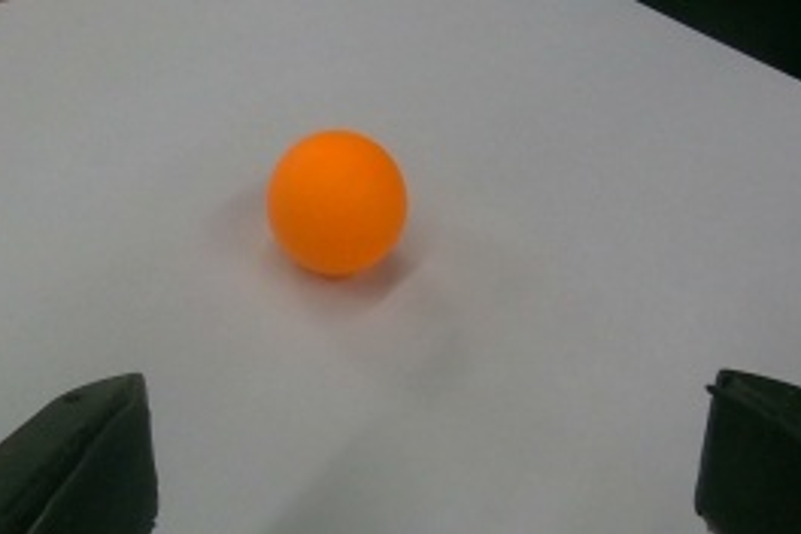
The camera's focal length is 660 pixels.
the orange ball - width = 1.5 inches
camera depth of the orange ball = 6.8 inches
